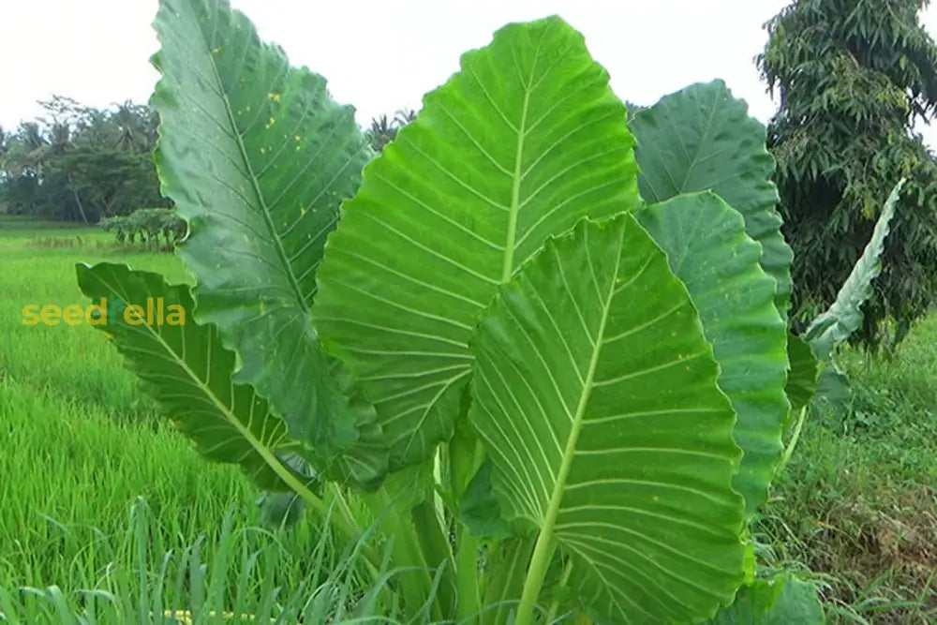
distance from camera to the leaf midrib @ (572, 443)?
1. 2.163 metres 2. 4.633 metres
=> 1.
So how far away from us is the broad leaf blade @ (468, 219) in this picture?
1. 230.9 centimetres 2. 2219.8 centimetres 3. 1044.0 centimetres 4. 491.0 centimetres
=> 1.
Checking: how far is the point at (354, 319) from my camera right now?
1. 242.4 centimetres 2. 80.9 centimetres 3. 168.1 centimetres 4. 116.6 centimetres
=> 1.
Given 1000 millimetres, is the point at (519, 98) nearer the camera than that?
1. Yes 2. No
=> 2.
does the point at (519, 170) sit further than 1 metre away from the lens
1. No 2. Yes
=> 2.
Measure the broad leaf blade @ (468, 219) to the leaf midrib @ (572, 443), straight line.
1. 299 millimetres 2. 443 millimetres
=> 2.
